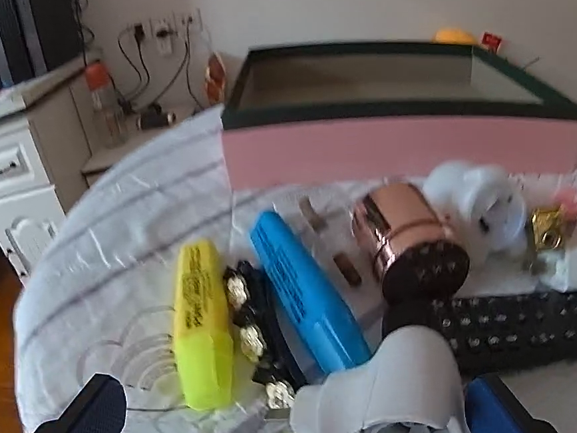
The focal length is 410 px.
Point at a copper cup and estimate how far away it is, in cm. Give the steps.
Pixel: (418, 257)
Endpoints: (372, 263), (448, 225)
Span in the image = sqrt((448 - 372)**2 + (263 - 225)**2) = 85 px
Real span ~ 3.9 cm
Distance from the camera = focal length * real span / span in the image = 410 * 3.9 / 85 = 18.8 cm
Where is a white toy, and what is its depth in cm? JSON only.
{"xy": [384, 402], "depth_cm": 10.7}
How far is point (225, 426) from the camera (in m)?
0.15
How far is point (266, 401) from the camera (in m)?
0.16
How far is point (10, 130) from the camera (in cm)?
80.2
